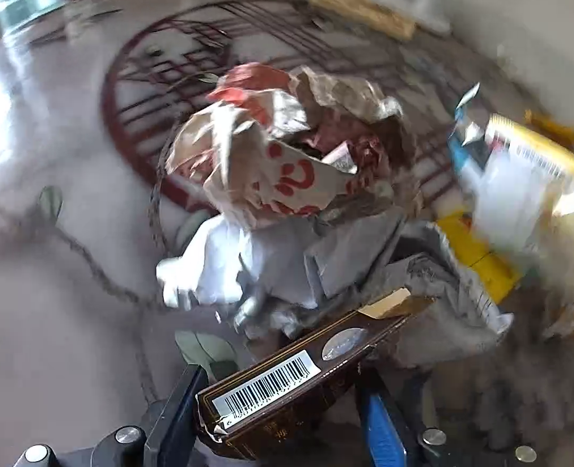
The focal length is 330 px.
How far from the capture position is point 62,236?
0.523 feet

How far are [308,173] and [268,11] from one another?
1.234ft

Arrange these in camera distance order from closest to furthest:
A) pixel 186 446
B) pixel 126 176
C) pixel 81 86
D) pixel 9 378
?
pixel 186 446, pixel 9 378, pixel 126 176, pixel 81 86

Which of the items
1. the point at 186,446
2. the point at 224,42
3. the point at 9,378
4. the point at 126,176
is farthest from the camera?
the point at 224,42

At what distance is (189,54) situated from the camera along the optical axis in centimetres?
26.9

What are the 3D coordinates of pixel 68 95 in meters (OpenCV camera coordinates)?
(-0.186, -0.130, 0.221)

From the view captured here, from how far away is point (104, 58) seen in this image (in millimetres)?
254

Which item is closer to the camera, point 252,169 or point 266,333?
point 252,169

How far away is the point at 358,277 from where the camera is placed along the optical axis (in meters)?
0.12

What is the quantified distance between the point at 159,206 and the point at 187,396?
0.393 ft

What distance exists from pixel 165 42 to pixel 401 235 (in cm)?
30.2

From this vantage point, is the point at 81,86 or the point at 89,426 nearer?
the point at 89,426

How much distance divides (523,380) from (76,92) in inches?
16.64

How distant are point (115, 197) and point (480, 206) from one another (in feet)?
0.63

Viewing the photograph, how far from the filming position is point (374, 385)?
9.8 cm

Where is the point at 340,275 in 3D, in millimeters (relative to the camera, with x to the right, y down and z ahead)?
(20, 15, 120)

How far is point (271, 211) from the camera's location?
0.355 ft

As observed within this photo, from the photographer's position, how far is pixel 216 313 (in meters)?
0.16

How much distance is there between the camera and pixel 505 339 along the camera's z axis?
18.5 cm

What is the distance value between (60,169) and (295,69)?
217 millimetres

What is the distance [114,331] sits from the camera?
0.14 metres

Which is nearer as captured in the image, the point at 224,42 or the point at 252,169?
the point at 252,169

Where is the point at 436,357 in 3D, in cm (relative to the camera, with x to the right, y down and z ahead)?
(6.5, 5.1, 12.2)
